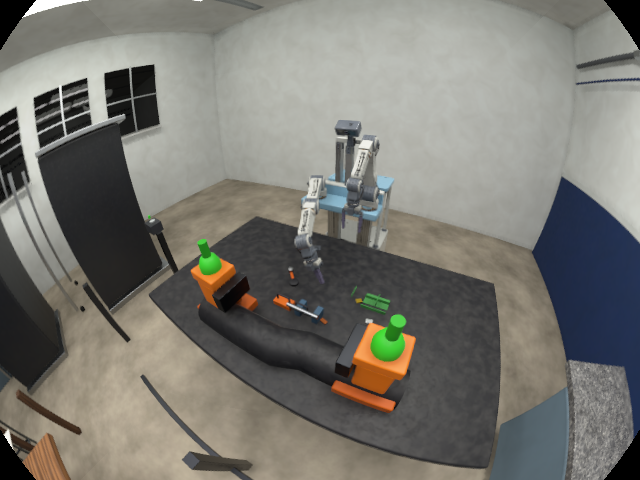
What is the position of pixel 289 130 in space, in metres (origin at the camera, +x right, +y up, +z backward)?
(-0.599, 2.150, -4.016)

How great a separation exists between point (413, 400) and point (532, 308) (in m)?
2.545

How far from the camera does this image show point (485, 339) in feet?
2.667

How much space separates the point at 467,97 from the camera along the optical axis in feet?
7.527

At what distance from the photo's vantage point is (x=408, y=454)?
467mm

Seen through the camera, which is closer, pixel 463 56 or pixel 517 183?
pixel 463 56

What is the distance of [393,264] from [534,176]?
10.665ft

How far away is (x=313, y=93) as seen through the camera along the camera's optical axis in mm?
3396

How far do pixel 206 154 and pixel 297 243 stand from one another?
16.647 ft

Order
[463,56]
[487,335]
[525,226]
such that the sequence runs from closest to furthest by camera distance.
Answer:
[487,335] → [463,56] → [525,226]

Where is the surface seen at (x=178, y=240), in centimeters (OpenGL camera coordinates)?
(-226.2, -0.8, -309.3)

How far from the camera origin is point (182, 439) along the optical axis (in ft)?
3.073

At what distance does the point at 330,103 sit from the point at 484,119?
8.316ft

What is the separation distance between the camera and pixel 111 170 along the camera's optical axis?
1.545 m

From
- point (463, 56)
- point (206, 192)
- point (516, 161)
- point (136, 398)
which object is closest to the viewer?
point (136, 398)

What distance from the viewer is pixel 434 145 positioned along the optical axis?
2.948 meters

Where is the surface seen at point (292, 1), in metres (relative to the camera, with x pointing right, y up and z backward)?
(-0.503, 4.362, -2.395)

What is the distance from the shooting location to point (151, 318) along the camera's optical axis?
1.839 m

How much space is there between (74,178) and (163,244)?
4.140ft

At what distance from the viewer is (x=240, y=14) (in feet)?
8.658

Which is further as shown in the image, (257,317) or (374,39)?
(374,39)

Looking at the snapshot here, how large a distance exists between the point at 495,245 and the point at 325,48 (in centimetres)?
435.0

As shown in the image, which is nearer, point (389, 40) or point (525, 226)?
point (389, 40)
